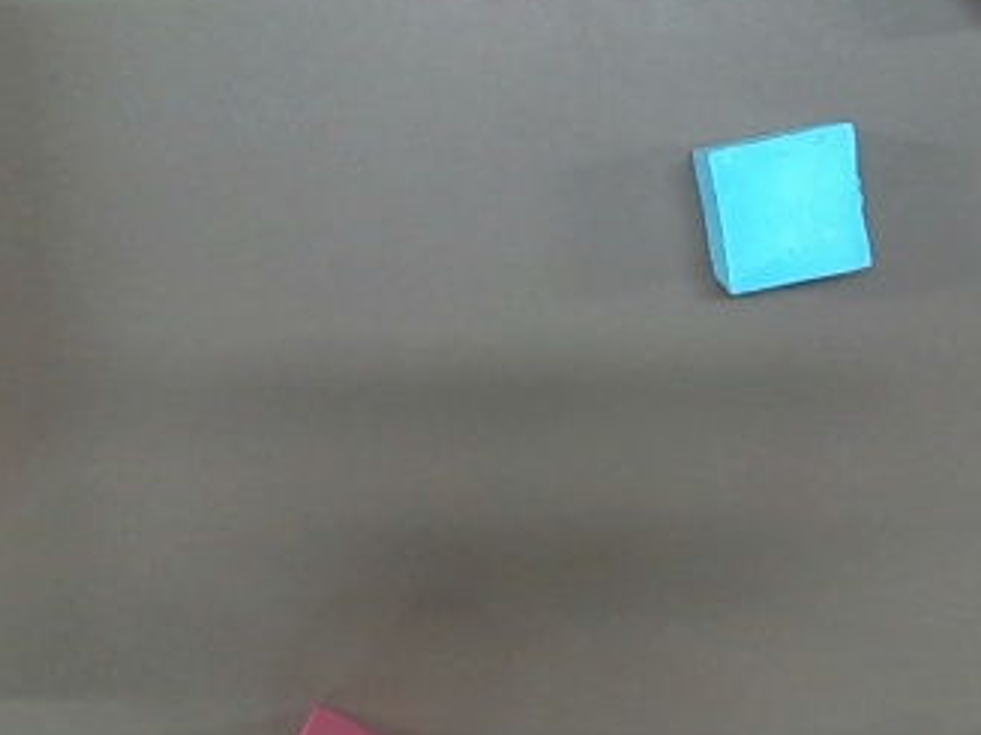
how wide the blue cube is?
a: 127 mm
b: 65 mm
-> b
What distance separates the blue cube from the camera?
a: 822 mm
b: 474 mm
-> b
